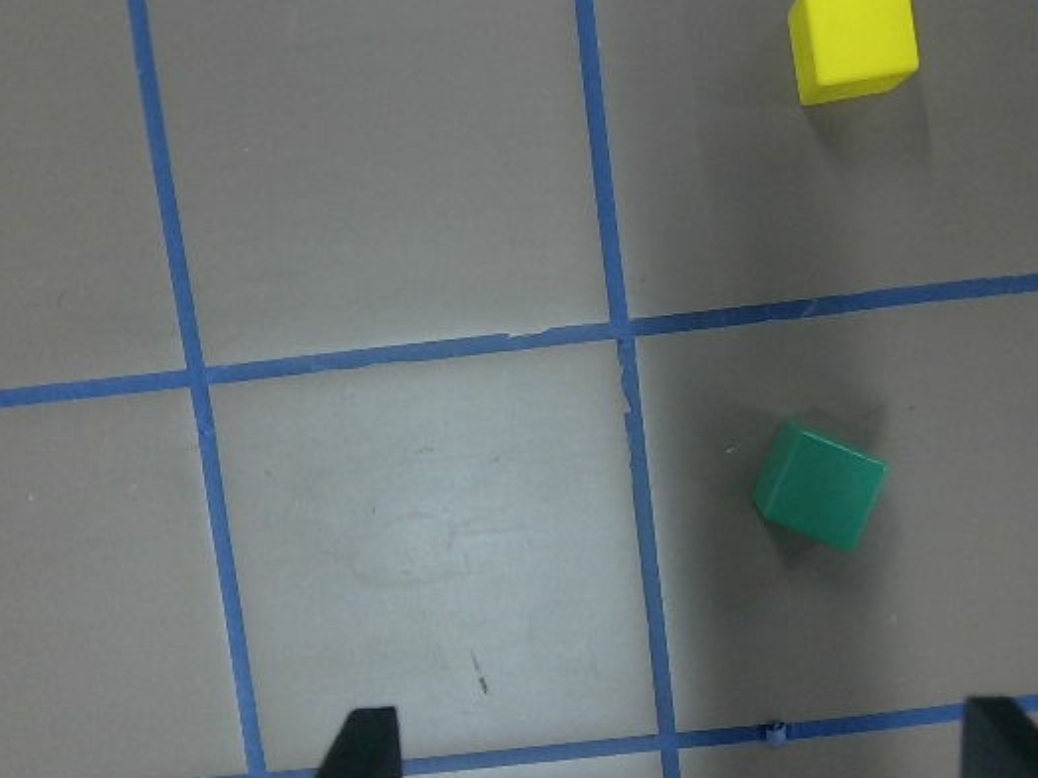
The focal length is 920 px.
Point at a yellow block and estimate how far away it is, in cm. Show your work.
Location: (850, 22)
Endpoints: (792, 46), (914, 24)
Apparent span = √((914 − 792)² + (46 − 24)²) = 124 px
True span ≈ 6.0 cm
Depth = focal length × true span ÷ apparent span = 920 × 6.0 ÷ 124 = 44.5 cm
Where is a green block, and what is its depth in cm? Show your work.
Location: (820, 487)
Endpoints: (799, 531), (837, 441)
Apparent span = √((837 − 799)² + (531 − 441)²) = 98 px
True span ≈ 5.0 cm
Depth = focal length × true span ÷ apparent span = 920 × 5.0 ÷ 98 = 46.9 cm
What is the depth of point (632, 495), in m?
0.525
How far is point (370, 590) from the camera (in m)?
0.534
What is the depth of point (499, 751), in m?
0.542
